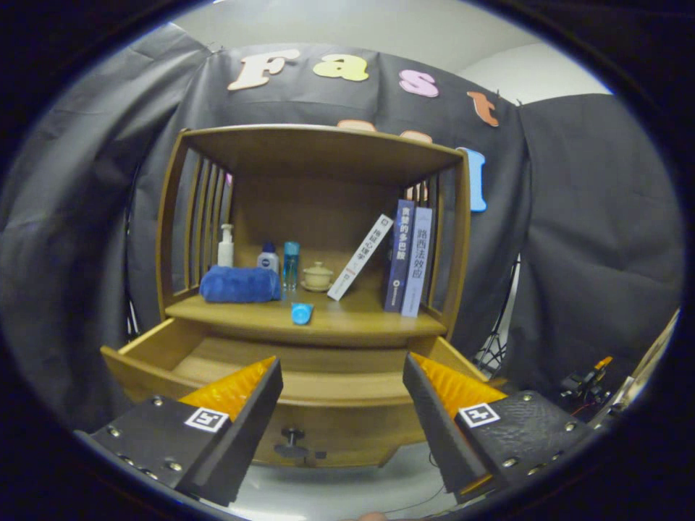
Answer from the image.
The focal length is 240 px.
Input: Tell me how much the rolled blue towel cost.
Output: The photo can't show what the towel cost.
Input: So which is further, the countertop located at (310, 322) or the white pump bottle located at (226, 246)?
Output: The white pump bottle.
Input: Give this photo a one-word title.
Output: Bookshelf
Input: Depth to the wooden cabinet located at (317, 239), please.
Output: 72.1 cm.
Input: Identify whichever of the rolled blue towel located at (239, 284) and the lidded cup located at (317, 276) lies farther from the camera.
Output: The lidded cup.
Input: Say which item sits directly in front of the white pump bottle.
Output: A rolled blue towel sits in front of the white pump bottle.
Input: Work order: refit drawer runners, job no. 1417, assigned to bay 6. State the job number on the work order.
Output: Job no. 1417
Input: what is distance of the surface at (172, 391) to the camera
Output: 18.3 cm.
